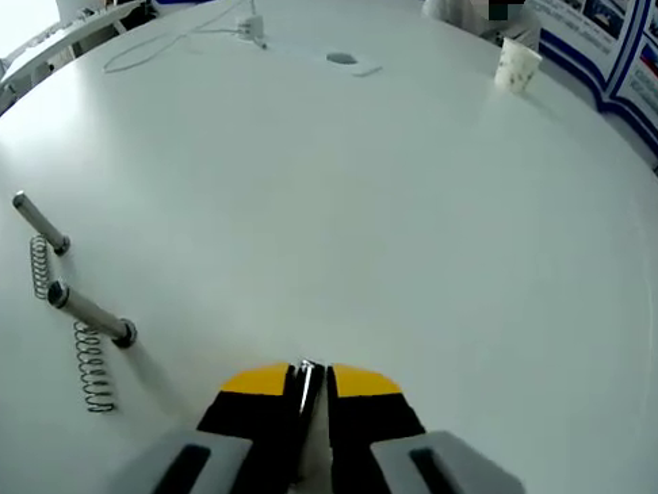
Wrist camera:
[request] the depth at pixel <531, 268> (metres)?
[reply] 0.168
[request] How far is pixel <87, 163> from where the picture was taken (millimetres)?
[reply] 188
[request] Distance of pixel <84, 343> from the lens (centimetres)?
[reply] 11.3
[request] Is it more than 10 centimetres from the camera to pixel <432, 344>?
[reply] yes
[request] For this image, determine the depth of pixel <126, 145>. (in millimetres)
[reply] 200
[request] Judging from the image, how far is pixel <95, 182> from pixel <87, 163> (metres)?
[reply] 0.040
